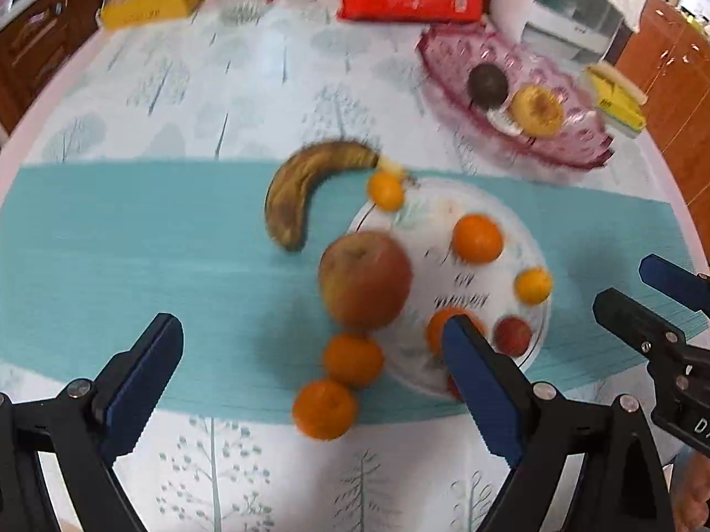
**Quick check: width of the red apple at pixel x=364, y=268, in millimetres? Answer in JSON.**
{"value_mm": 62}

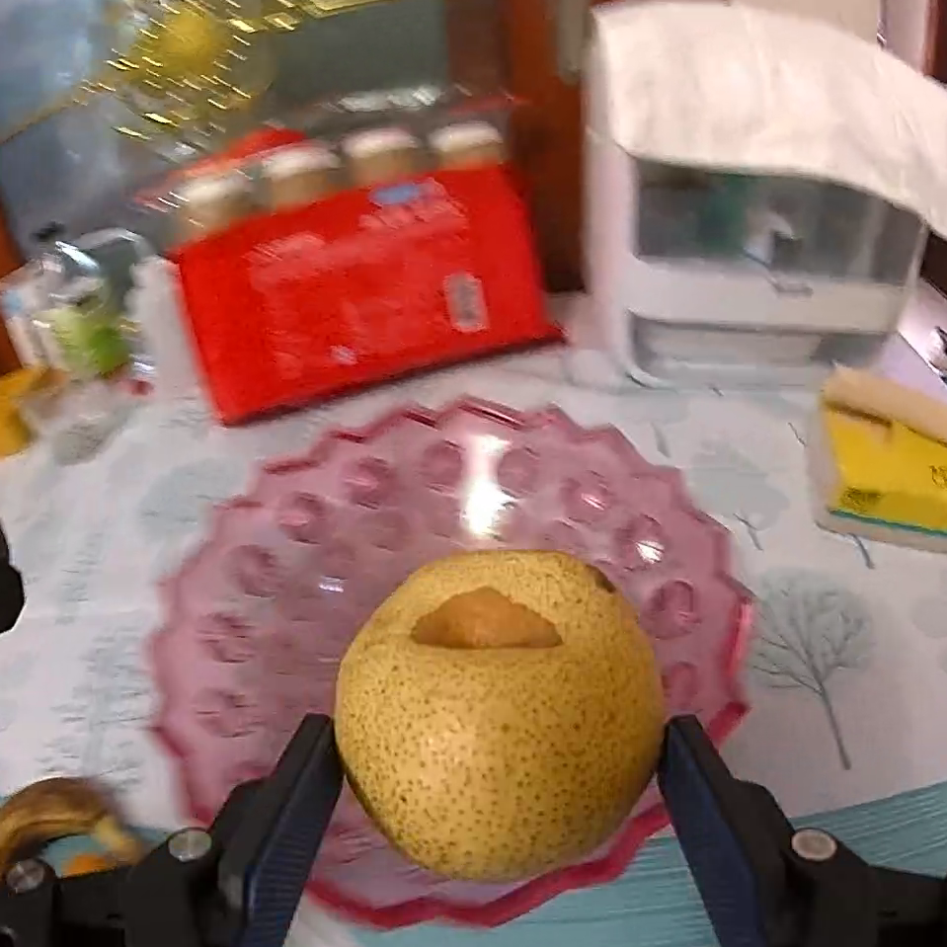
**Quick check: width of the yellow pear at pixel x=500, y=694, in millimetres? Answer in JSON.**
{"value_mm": 60}

